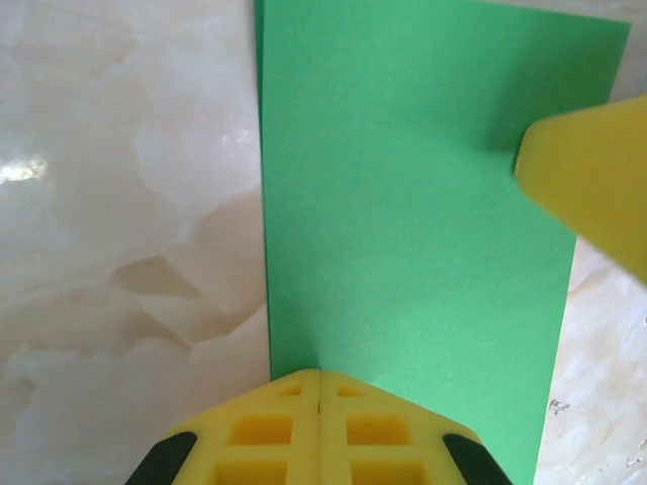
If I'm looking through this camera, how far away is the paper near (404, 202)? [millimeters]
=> 91
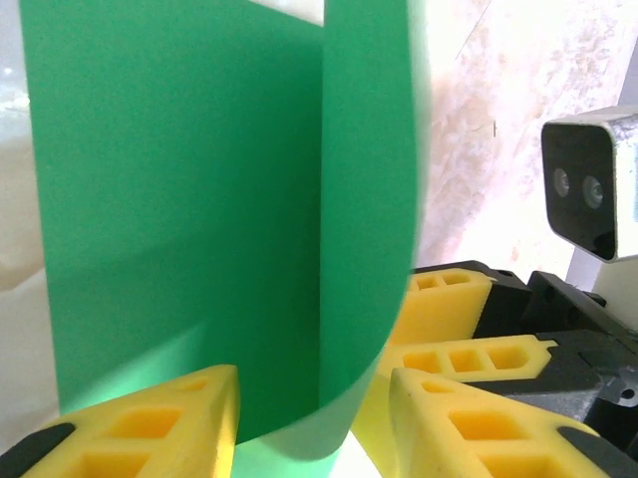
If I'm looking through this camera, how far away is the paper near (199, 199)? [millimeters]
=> 99
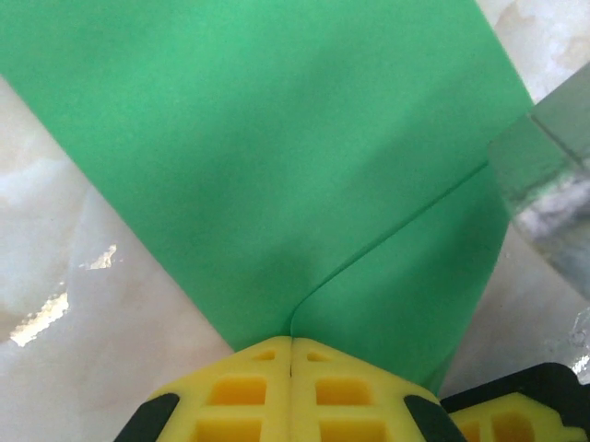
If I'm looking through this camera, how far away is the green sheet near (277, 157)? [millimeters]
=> 87
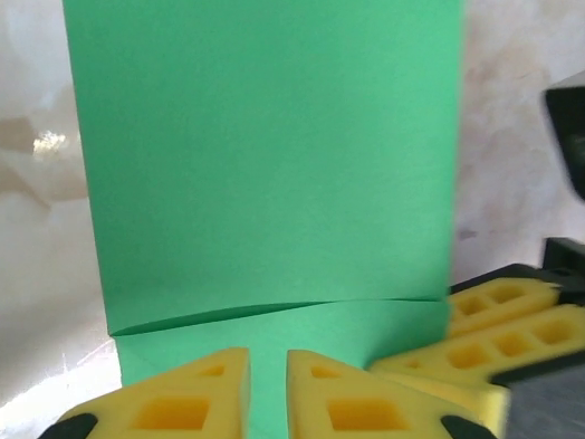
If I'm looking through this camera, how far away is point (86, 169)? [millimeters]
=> 100
